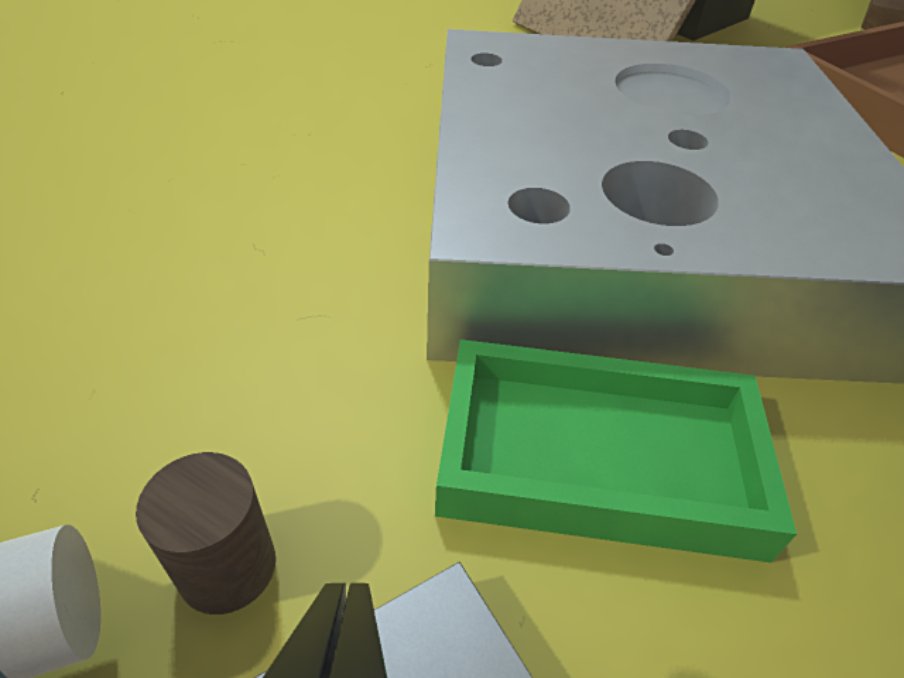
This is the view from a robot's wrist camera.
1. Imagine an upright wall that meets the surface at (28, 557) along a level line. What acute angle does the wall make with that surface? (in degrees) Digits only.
79
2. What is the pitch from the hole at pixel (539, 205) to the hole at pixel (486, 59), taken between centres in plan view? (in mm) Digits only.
123
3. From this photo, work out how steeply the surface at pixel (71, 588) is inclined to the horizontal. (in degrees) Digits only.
90
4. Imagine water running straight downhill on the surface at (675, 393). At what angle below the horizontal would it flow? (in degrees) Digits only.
90
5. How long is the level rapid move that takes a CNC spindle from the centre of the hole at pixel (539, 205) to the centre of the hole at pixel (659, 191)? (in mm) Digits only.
48
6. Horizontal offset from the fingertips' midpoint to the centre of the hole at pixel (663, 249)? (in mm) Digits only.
162
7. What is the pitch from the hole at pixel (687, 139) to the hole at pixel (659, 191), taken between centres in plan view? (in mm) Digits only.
45
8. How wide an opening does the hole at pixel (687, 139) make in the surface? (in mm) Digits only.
17
